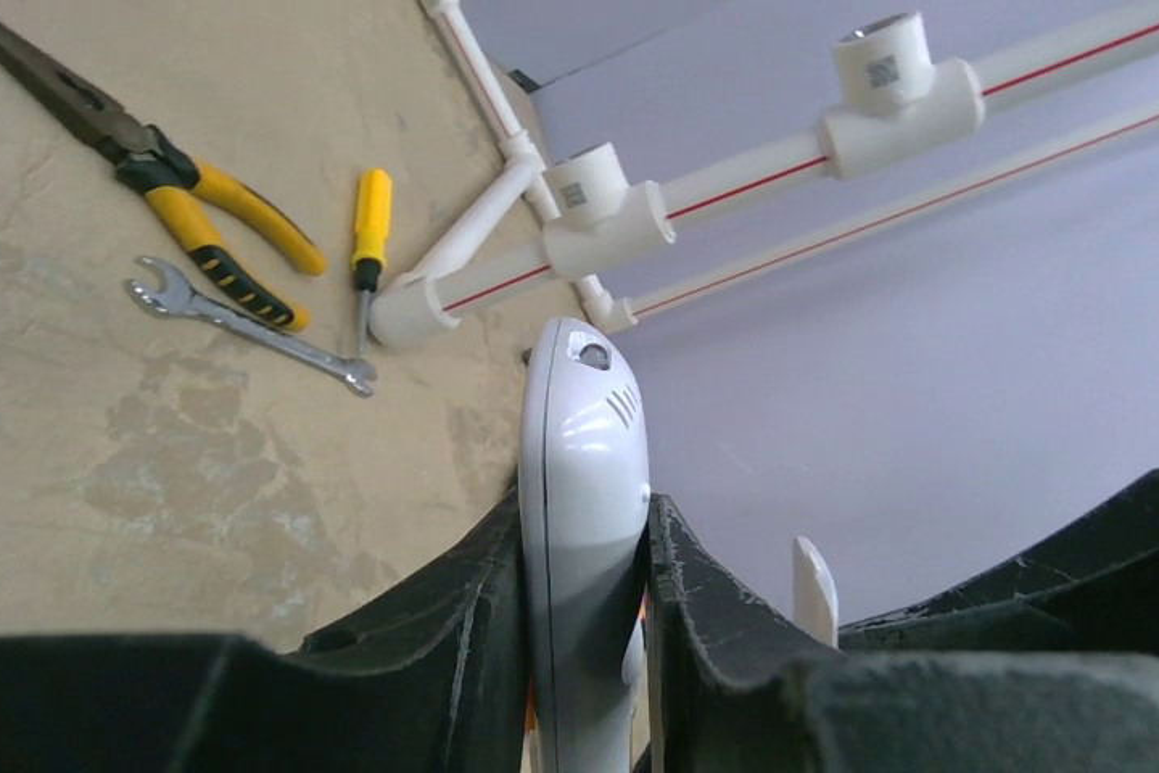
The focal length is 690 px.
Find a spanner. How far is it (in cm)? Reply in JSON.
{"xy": [171, 301], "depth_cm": 27.9}
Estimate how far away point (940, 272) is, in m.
0.767
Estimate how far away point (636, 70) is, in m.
0.888
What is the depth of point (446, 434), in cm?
44.5
